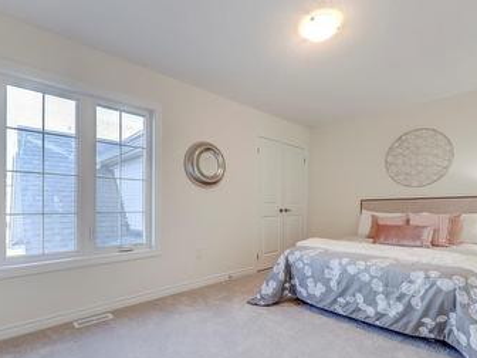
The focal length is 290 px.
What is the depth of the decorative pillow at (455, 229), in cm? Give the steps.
Edge pixels: (454, 214), (454, 245)
Real size ≈ 34.7 cm
Size in the image = 245 - 214 = 31 px
Depth = focal length × real size / size in the image = 290 × 34.7 / 31 = 324.6 cm
